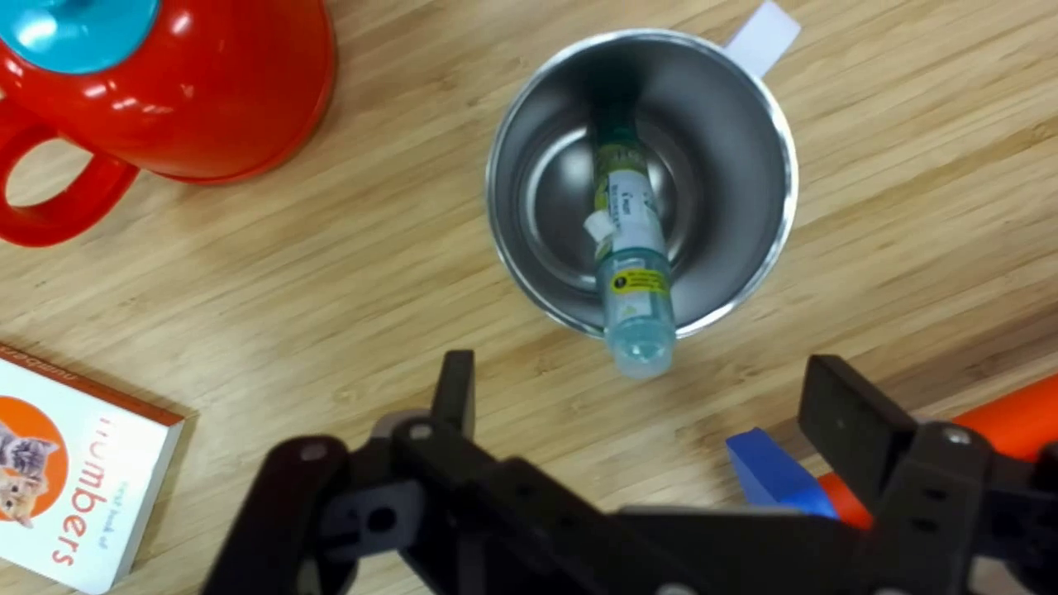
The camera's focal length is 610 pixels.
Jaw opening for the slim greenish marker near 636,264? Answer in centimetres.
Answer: 2.0 cm
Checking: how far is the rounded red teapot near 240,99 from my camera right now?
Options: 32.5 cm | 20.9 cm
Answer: 20.9 cm
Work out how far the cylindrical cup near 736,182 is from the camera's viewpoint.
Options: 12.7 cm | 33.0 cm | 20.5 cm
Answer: 20.5 cm
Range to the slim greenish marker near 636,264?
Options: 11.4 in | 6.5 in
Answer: 6.5 in
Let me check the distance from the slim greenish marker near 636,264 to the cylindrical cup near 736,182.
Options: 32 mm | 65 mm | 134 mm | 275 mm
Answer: 65 mm
